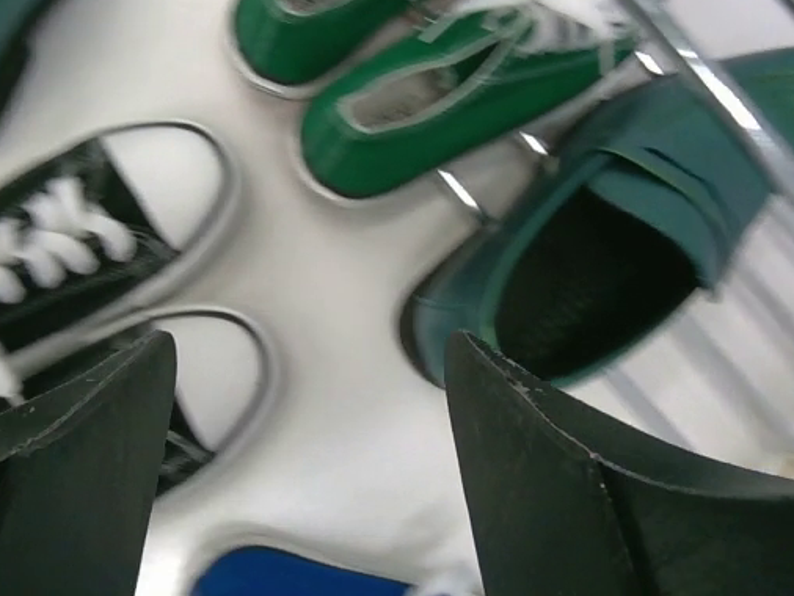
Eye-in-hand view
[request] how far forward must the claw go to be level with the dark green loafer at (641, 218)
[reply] Approximately 4.9 in.
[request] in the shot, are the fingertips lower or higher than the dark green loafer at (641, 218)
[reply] In the shot, the fingertips appear lower than the dark green loafer at (641, 218).
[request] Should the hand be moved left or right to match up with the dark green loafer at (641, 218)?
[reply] Pretty sure it's right.
